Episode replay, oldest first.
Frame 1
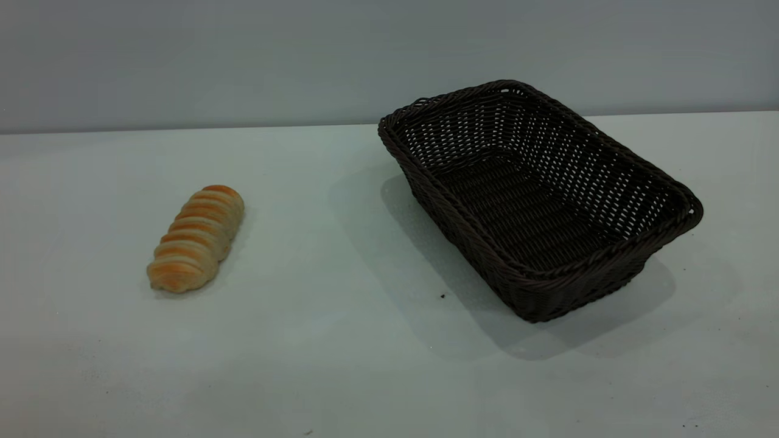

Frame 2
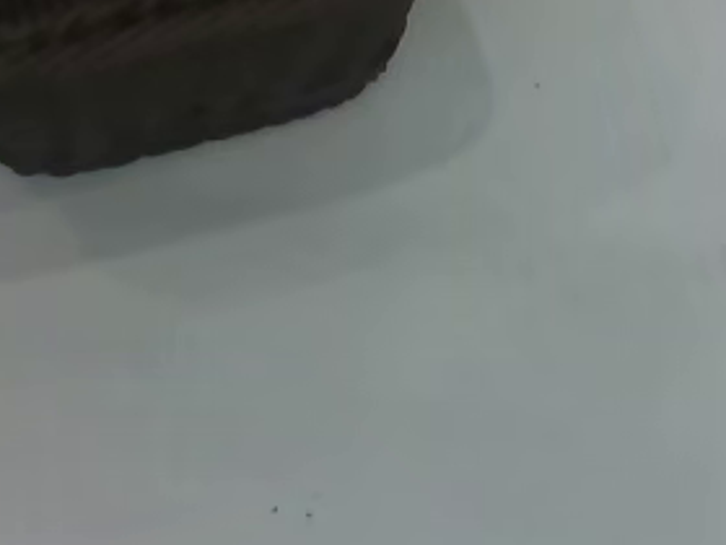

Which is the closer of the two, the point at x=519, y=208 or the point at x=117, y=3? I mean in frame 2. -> The point at x=117, y=3
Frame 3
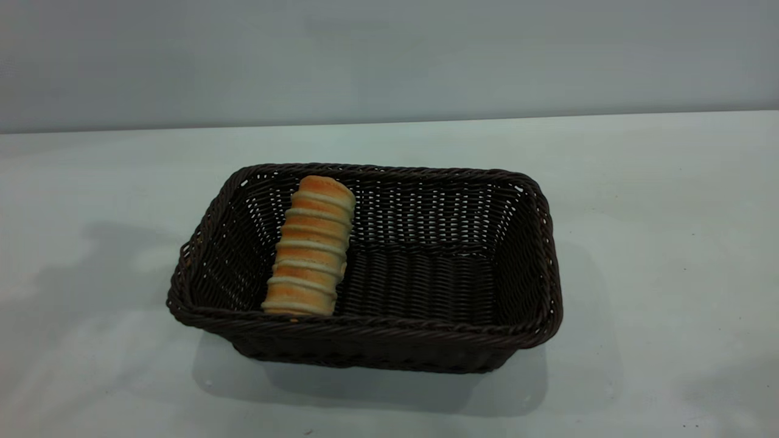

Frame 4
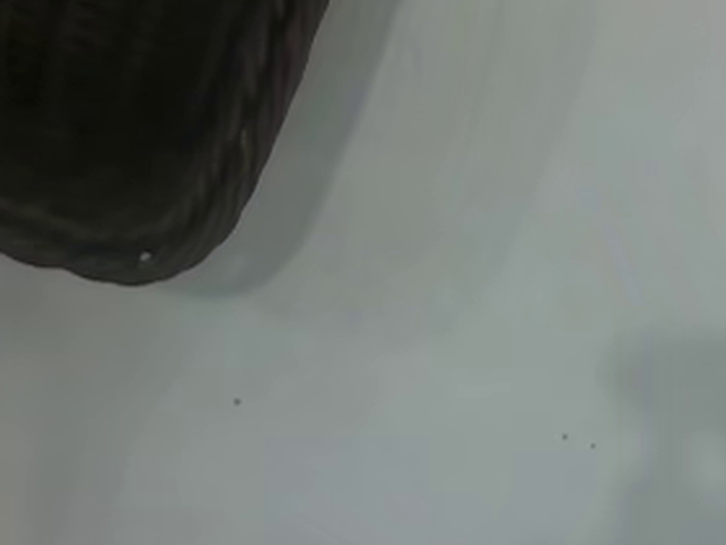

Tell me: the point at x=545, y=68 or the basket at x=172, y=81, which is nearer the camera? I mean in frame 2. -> The basket at x=172, y=81
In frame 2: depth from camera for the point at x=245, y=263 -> 0.505 m
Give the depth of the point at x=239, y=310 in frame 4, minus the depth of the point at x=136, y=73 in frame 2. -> 0.070 m
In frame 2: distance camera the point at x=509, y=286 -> 0.505 m
